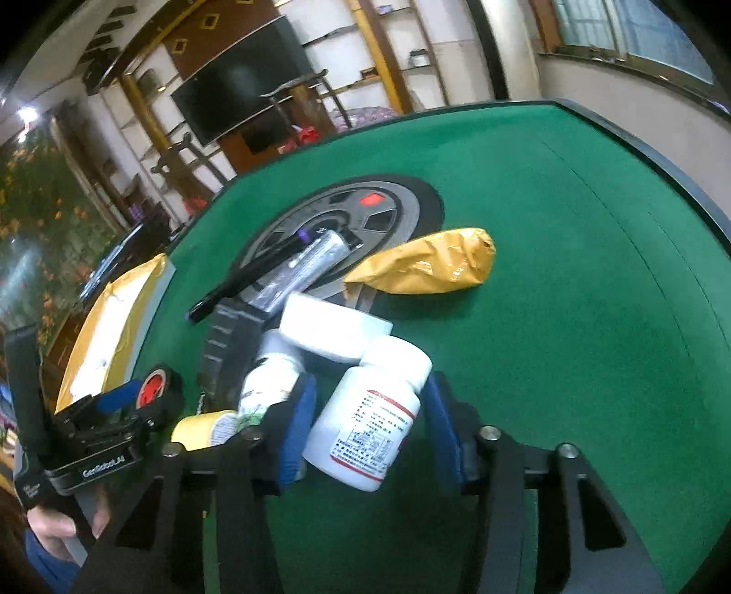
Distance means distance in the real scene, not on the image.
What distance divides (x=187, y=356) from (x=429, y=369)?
0.234m

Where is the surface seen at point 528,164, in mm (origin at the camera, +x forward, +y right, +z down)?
(248, 180, -162)

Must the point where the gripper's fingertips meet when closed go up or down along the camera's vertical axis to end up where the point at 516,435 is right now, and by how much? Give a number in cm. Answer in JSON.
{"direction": "down", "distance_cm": 2.2}

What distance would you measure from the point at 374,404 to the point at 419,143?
411 millimetres

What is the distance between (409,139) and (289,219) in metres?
0.248

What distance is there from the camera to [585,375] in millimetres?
109

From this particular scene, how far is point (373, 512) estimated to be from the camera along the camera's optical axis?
10.5cm

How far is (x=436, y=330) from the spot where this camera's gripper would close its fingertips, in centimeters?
5.6

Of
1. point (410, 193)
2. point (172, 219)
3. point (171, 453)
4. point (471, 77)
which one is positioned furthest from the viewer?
point (172, 219)

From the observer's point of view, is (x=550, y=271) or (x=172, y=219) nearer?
(x=550, y=271)

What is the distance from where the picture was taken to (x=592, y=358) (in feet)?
0.369

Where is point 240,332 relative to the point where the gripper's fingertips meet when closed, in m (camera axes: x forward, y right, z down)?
(0.017, -0.072, -0.023)

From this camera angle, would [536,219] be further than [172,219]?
No

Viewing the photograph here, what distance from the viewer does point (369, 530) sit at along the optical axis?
0.099m

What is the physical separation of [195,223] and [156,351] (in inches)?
16.21

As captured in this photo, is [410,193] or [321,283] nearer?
[321,283]

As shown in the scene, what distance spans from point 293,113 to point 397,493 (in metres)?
2.300

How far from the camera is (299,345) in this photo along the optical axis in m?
0.138

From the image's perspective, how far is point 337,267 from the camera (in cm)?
21.7

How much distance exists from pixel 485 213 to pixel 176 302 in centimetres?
38.0

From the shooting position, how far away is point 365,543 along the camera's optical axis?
0.313ft

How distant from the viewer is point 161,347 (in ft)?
0.862

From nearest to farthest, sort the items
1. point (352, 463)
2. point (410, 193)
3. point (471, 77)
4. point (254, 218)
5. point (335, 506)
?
point (352, 463), point (335, 506), point (410, 193), point (254, 218), point (471, 77)

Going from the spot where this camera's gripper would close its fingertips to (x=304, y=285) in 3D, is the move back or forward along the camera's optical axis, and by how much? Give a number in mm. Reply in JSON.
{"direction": "forward", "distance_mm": 77}

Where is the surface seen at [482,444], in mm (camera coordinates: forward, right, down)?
(69, 33, 39)

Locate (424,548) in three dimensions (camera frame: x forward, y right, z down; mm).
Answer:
(87, 24, 103)

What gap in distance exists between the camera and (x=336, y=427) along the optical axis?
0.096 m
